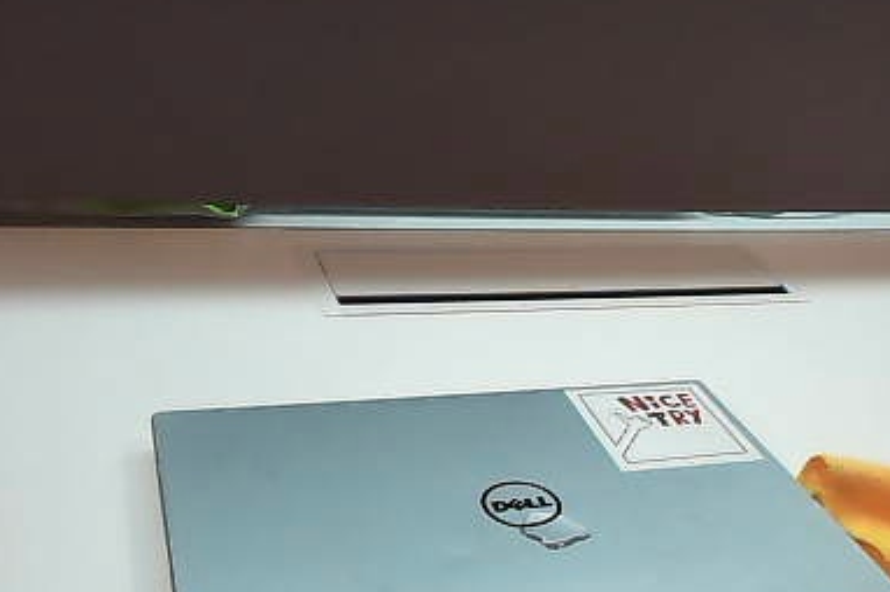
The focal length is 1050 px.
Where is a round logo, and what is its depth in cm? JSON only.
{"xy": [518, 502], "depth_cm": 52.5}
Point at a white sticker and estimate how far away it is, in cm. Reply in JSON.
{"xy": [646, 423], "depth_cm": 61.4}
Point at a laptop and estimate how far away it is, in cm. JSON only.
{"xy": [392, 562], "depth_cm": 47.1}
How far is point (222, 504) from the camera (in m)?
0.486
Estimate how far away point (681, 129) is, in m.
0.891
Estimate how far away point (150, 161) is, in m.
0.753
